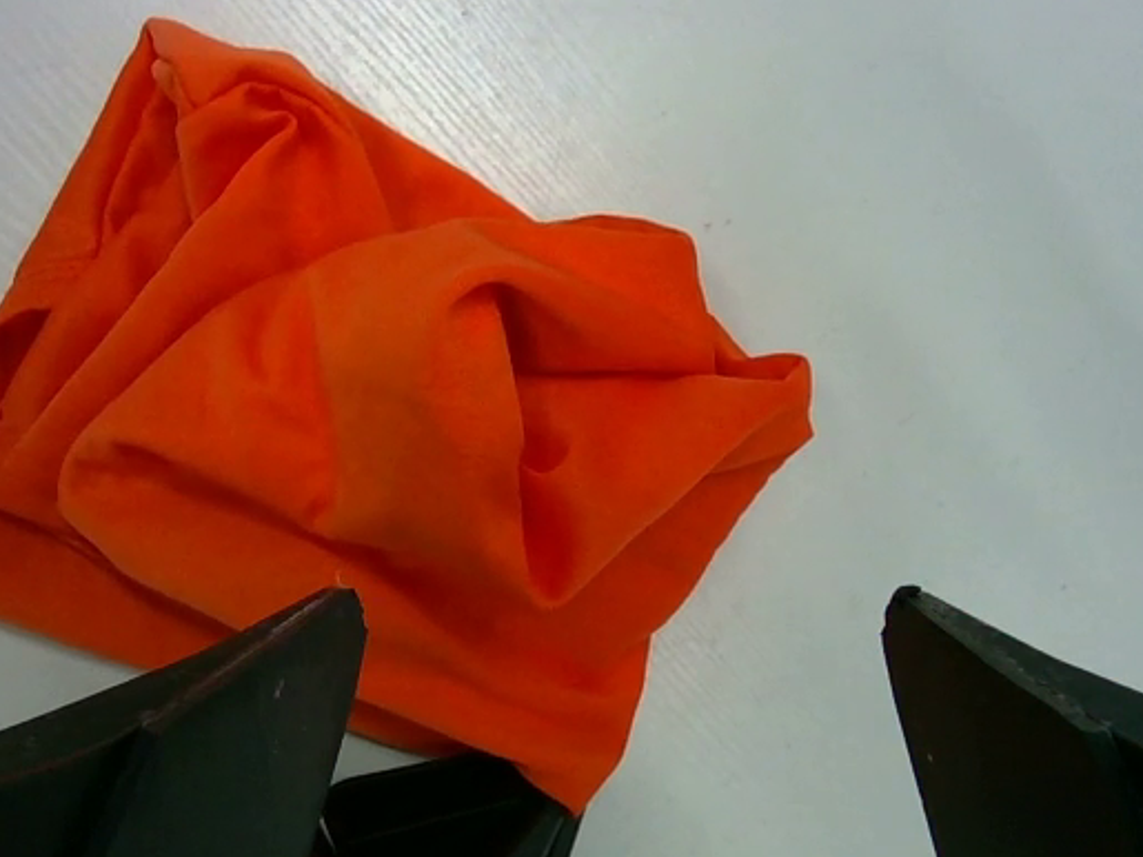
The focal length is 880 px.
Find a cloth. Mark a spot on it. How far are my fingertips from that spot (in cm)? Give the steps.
Where the fingertips would meet: at (618, 609), depth ≈ 14.9 cm
Cloth: at (282, 363), depth ≈ 20.3 cm
Forward = object depth - fingertip depth = 20.3 - 14.9 = 5.4 cm
Right of the fingertips ≈ -7.8 cm
Down from the fingertips ≈ -5.0 cm
Straight-line distance = √(forward² + right² + down²) = √(5.4² + (-7.8)² + (-5.0)²) = 10.7 cm
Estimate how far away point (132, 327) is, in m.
0.216
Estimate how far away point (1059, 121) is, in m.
0.336
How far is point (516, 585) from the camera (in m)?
0.219
